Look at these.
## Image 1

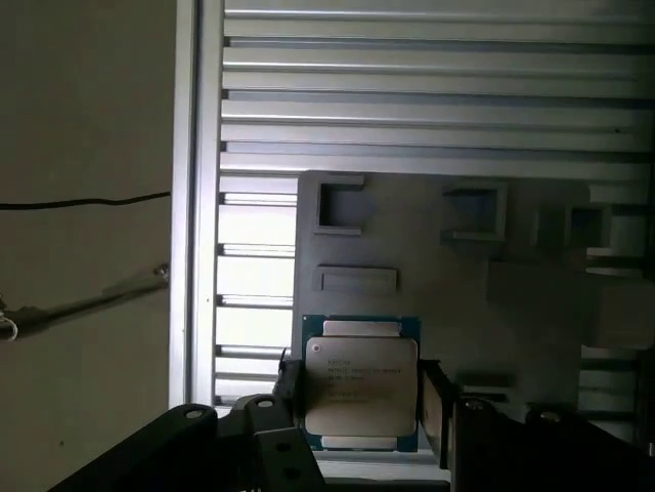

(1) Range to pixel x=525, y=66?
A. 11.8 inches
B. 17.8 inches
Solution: A
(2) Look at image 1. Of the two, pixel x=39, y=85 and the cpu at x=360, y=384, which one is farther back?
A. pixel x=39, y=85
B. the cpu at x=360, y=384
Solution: A
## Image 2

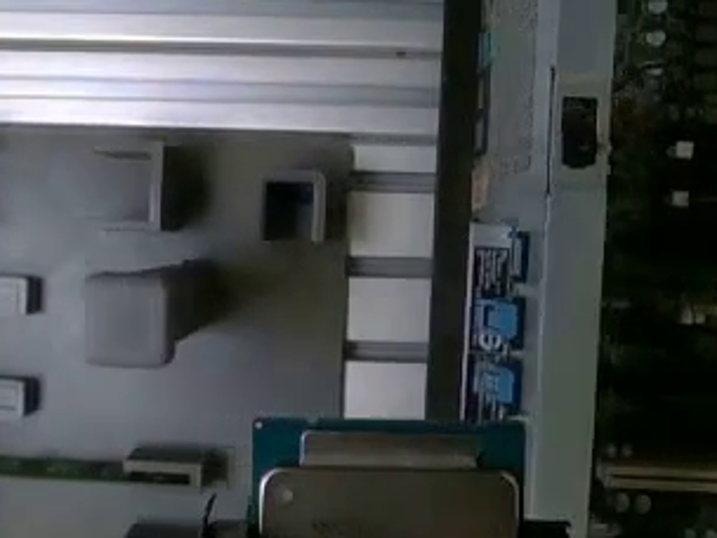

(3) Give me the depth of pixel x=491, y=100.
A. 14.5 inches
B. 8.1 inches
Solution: A
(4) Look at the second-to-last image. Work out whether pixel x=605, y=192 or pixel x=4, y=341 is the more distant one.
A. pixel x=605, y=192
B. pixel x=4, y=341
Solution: B
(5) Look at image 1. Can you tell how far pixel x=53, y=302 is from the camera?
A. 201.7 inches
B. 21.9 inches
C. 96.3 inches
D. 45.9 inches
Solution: D
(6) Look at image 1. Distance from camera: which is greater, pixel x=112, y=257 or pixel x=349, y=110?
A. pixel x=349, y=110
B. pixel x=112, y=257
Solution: B
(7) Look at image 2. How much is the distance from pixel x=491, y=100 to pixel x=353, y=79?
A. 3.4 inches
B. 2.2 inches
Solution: A
